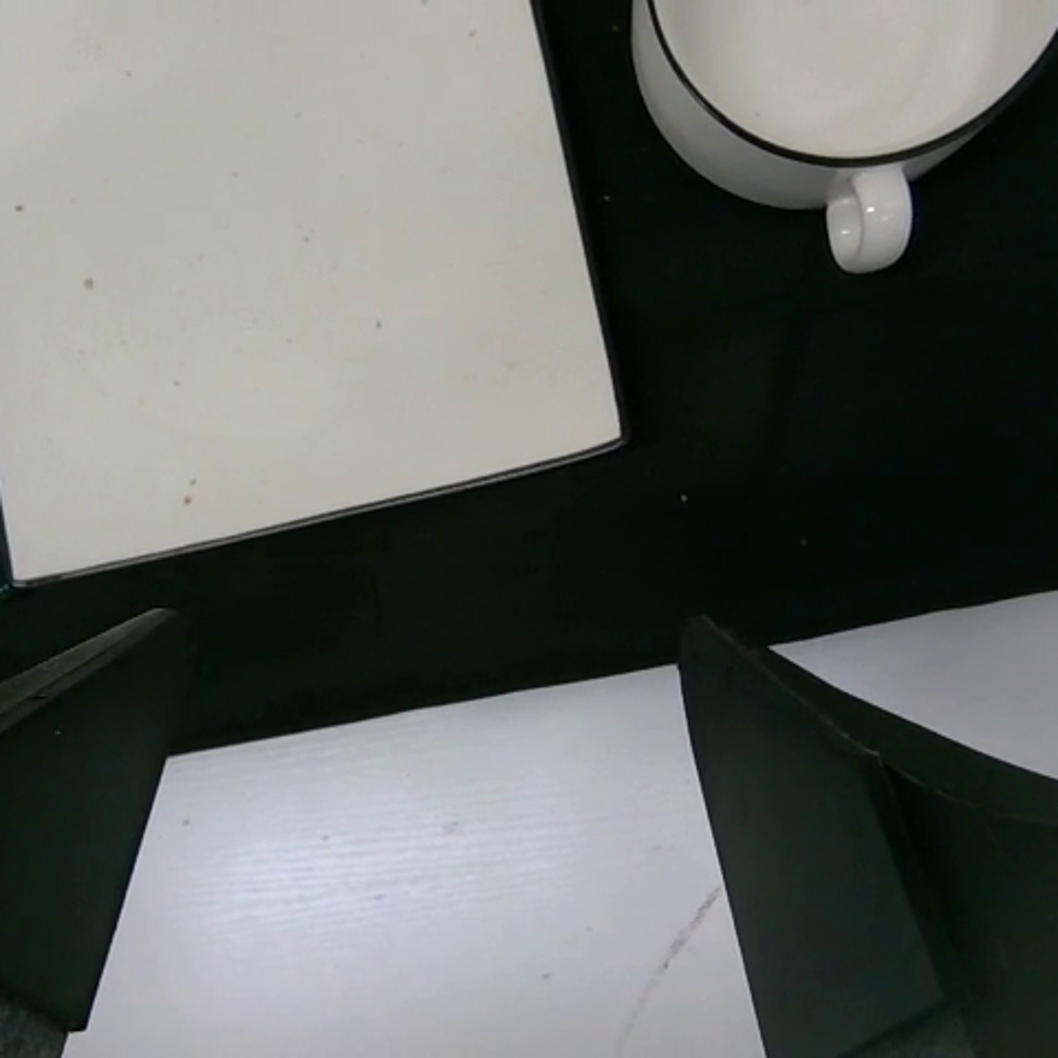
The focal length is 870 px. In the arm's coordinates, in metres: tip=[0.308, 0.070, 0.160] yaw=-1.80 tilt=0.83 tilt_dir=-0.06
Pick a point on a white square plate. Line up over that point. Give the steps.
White square plate: at (247, 265)
Where the gripper would land: (522, 560)
Offset right in the image ≈ -0.090 m
Offset up in the image ≈ 0.096 m
Image right, in the arm's axes = (cos(yaw), sin(yaw)) = (cos(-1.80), sin(-1.80)) = (-0.227, -0.974)
Image up, in the arm's axes = (-sin(yaw), cos(yaw)) = (0.974, -0.227)
Move = offset right · image right + offset up · image up = -0.090 · (-0.227, -0.974) + 0.096 · (0.974, -0.227) = (0.114, 0.066) m
Goal = tip + move = (0.308, 0.070) + (0.114, 0.066) = (0.422, 0.136) m
Length of the move = √(0.114² + 0.066²) = 0.132 m
Lined up before the move (within 0.02 m)? 0.132 ≥ 0.02, so no
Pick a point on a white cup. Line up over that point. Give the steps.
White cup: at (840, 113)
Where the gripper would land: (522, 560)
Offset right in the image ≈ 0.093 m
Offset up in the image ≈ 0.134 m
Image right, in the arm's axes = (cos(yaw), sin(yaw)) = (cos(-1.80), sin(-1.80)) = (-0.227, -0.974)
Image up, in the arm's axes = (-sin(yaw), cos(yaw)) = (0.974, -0.227)
Move = offset right · image right + offset up · image up = 0.093 · (-0.227, -0.974) + 0.134 · (0.974, -0.227) = (0.109, -0.121) m
Goal = tip + move = (0.308, 0.070) + (0.109, -0.121) = (0.417, -0.051) m
Length of the move = √(0.109² + (-0.121)²) = 0.163 m
Lined up before the move (within 0.02 m)? 0.163 ≥ 0.02, so no
